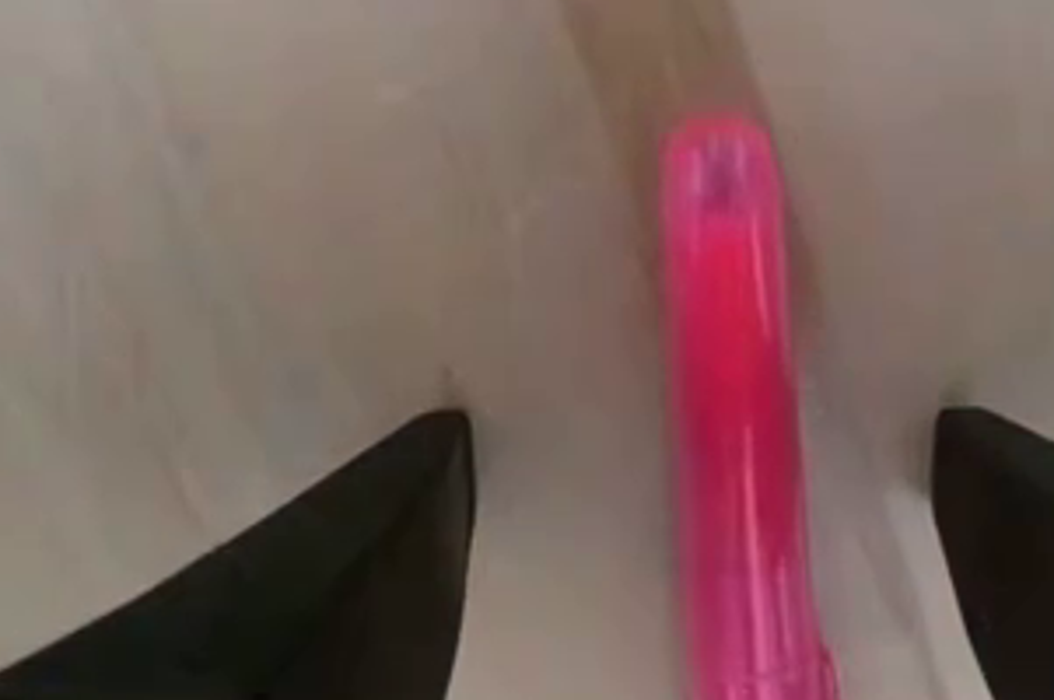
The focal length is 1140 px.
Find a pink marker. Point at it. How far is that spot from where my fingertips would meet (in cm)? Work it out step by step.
Where the fingertips would meet: at (716, 468), depth ≈ 11.0 cm
Pink marker: at (740, 544), depth ≈ 9.7 cm
Forward = object depth − fingertip depth = 9.7 − 11.0 = -1.3 cm
Right of the fingertips ≈ 0.1 cm
Down from the fingertips ≈ 0.4 cm
Total distance = √(forward² + right² + down²) = √((-1.3)² + 0.1² + 0.4²) = 1.4 cm
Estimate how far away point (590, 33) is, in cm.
8.9
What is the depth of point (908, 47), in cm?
8.9
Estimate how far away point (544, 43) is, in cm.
8.9
